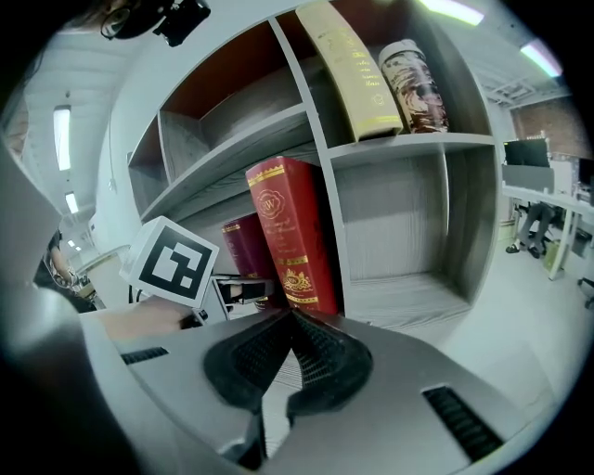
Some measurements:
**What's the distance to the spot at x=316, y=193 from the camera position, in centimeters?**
18.5 centimeters

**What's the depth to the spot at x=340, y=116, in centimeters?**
21.9 centimeters

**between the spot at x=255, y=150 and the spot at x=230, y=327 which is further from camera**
the spot at x=255, y=150

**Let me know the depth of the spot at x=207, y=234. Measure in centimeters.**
43.3 centimeters

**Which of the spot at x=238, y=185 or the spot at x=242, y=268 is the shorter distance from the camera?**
the spot at x=242, y=268

